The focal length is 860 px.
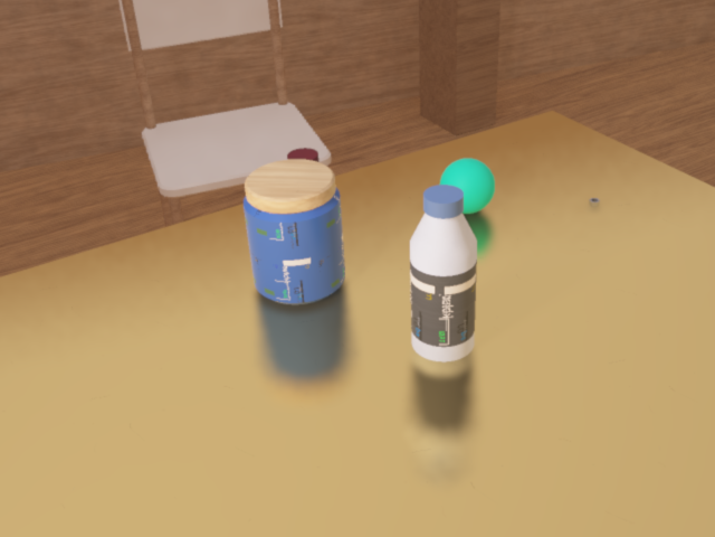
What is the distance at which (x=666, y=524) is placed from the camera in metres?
0.55

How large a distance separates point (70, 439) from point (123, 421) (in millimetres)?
40

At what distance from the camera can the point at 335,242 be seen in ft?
2.50

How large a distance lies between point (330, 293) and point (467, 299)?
15.2 cm

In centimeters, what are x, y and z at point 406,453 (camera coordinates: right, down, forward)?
(3.5, 13.2, 61.7)

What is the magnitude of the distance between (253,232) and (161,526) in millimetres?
273

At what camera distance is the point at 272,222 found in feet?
2.38

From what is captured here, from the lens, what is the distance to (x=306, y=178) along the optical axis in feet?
2.45

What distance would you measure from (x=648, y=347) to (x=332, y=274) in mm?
273

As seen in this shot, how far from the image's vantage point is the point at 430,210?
25.27 inches

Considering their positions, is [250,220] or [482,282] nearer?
[250,220]

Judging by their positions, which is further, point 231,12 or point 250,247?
point 231,12

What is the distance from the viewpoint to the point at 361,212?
0.92m

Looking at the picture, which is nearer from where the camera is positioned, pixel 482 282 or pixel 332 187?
pixel 332 187

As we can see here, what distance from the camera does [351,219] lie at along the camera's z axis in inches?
35.54

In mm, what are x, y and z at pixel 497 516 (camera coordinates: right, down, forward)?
(92, 162, 566)

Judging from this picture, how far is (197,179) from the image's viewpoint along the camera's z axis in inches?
82.41
